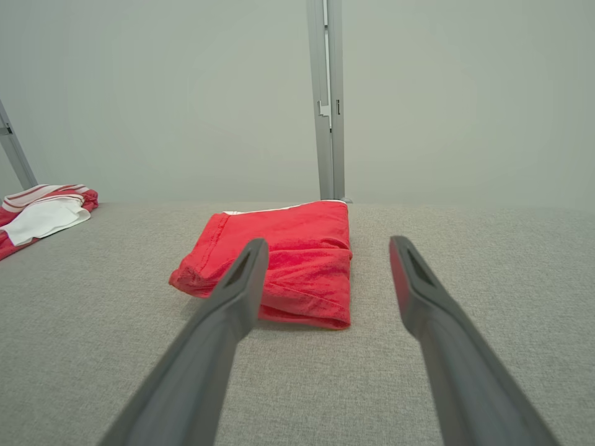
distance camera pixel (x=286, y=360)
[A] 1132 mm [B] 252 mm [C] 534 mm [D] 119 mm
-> [B]
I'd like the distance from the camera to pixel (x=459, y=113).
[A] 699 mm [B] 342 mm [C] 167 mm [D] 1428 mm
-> [A]
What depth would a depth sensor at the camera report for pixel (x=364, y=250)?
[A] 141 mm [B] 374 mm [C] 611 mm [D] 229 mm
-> [B]
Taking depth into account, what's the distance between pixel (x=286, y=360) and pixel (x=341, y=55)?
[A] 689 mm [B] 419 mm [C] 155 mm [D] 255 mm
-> [A]
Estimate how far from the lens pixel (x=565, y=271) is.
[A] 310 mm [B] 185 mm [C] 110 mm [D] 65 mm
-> [A]
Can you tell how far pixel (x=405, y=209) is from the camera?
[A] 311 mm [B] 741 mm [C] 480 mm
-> [C]
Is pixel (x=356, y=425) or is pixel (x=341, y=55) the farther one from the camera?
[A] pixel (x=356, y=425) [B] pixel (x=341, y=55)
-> [B]
